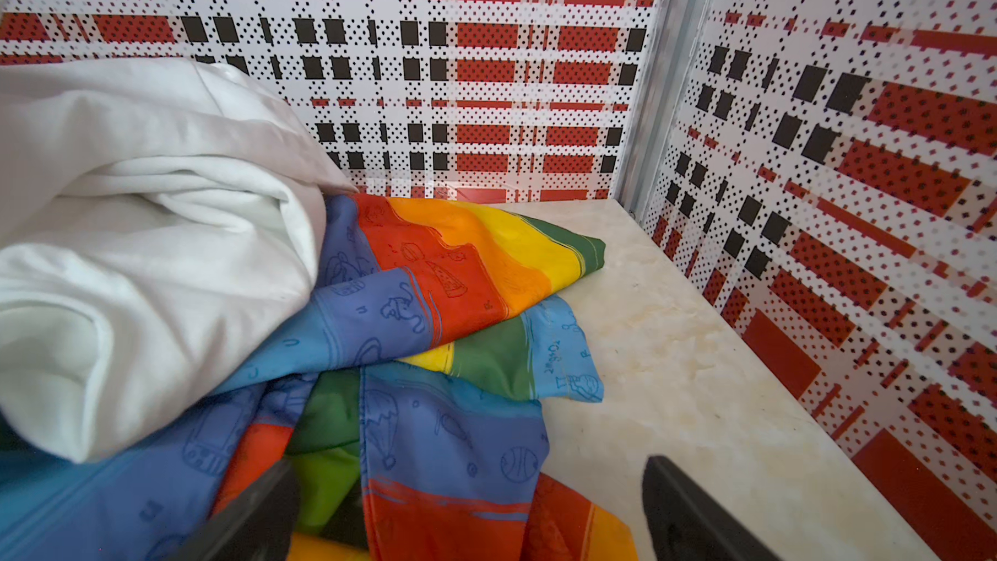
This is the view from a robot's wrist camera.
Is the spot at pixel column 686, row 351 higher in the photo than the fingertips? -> Yes.
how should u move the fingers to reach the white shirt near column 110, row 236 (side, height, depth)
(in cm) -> The fingertips need to go 12.7 cm to the left, 3.9 cm up and 6.2 cm forward.
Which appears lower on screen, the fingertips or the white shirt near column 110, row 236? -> The fingertips are lower in the camera image.
